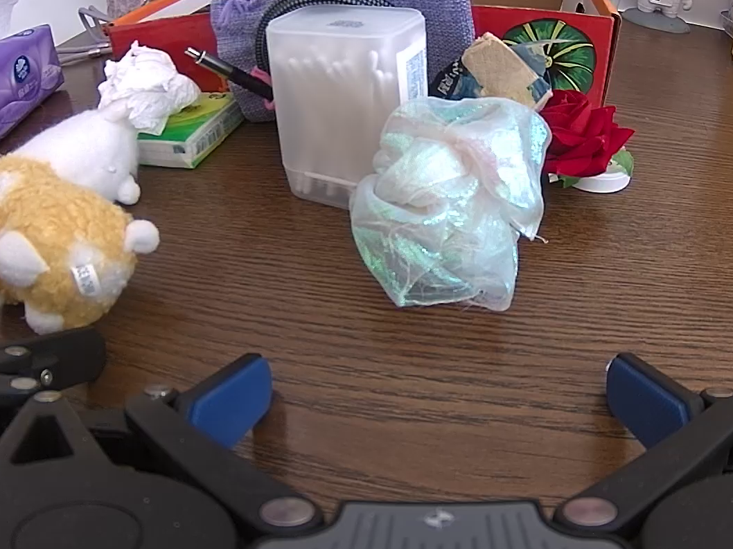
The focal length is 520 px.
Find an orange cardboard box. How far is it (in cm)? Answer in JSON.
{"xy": [585, 31], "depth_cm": 25.3}
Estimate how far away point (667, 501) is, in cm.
5.5
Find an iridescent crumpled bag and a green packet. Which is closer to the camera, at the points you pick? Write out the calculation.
Iridescent crumpled bag: at (450, 204), depth ~ 15.8 cm
Green packet: at (190, 135), depth ~ 25.4 cm
Depths: 15.8 < 25.4
Closer to the camera: iridescent crumpled bag
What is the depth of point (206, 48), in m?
0.283
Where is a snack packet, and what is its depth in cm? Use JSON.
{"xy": [495, 73], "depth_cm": 21.5}
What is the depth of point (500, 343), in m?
0.171
